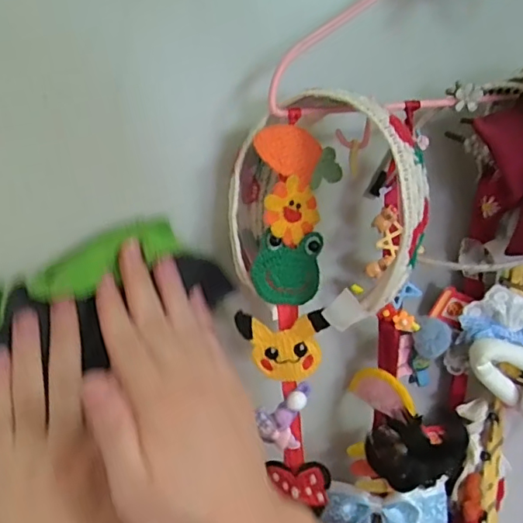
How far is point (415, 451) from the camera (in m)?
0.397
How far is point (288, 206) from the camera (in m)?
0.347
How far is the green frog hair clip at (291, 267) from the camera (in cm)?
35.8
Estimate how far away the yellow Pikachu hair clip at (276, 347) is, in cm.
36.5
